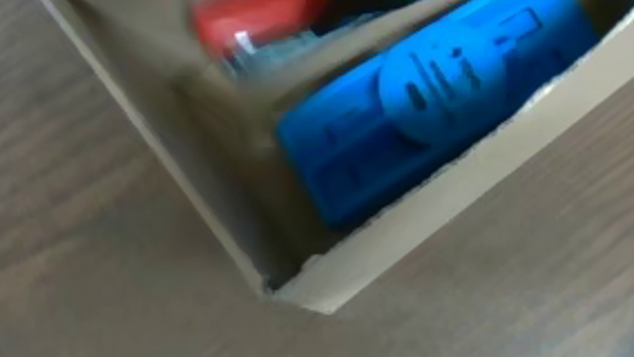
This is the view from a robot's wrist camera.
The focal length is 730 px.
Question: What's the distance from my viewpoint to the spot at pixel <353, 130> in cm?
Answer: 31.3 cm.

Question: Where along the depth axis is the spot at pixel <561, 68>, counting from the camera in cm?
Answer: I'd say 31.0 cm.

Question: Please estimate how far the spot at pixel <353, 130> lies from the spot at pixel <561, 68>. Report lengths in cm.
Answer: That's roughly 9.4 cm.

Question: Under 50 cm from the camera, the spot at pixel <387, 146>? Answer yes or no.
Answer: Yes

